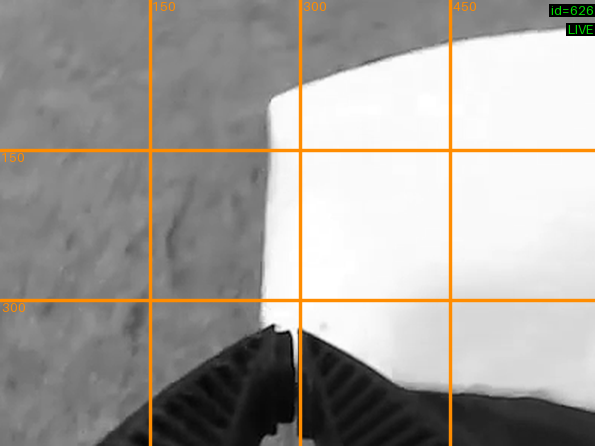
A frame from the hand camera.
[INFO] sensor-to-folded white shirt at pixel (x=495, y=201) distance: 22.1cm
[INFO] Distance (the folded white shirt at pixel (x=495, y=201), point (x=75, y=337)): 17.1cm
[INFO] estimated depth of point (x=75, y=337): 27.7cm
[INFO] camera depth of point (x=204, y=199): 29.8cm
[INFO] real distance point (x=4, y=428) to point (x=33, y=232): 7.9cm
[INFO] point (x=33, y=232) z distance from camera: 29.3cm
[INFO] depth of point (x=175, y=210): 29.6cm
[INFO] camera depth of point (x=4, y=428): 26.5cm
